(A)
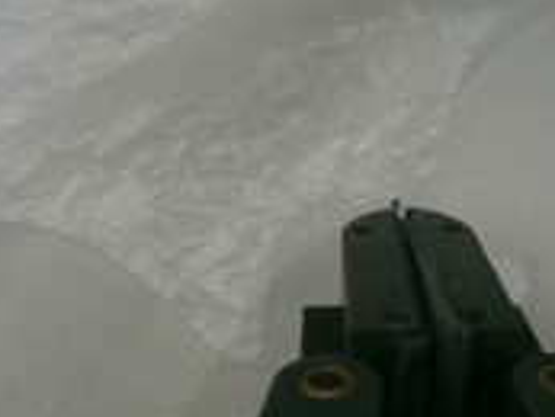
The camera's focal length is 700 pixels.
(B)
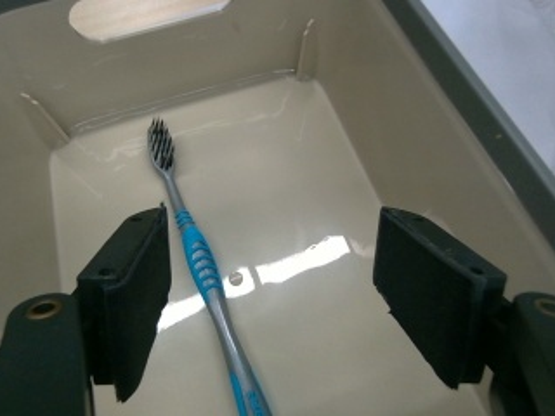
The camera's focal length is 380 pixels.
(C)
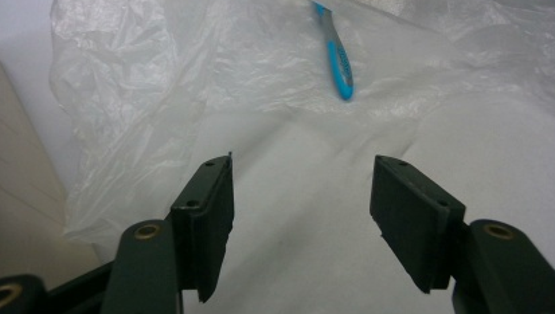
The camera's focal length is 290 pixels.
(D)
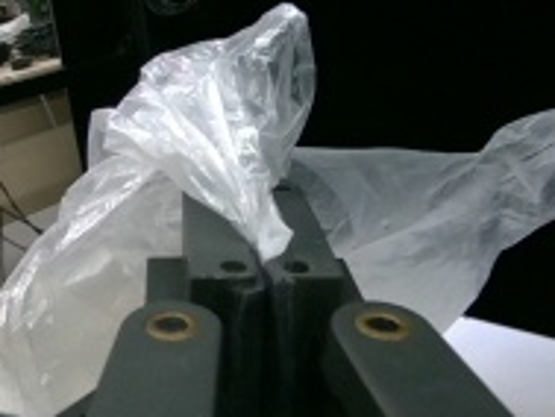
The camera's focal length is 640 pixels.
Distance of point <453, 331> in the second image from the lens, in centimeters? 7.4
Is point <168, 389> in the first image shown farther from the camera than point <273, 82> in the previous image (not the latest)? No.
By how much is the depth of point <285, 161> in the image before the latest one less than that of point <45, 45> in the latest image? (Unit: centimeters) 181.0
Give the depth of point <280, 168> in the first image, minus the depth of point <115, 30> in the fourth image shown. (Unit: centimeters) -133.1
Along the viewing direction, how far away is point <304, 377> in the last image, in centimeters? 8.4
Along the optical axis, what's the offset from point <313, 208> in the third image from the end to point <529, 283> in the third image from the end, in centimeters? -7.4
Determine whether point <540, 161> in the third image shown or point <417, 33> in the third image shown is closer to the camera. point <540, 161> in the third image shown
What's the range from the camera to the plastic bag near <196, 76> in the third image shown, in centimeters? 20.1
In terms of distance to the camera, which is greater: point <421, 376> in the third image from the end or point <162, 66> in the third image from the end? point <162, 66> in the third image from the end
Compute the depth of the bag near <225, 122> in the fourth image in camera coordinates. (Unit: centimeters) 12.1
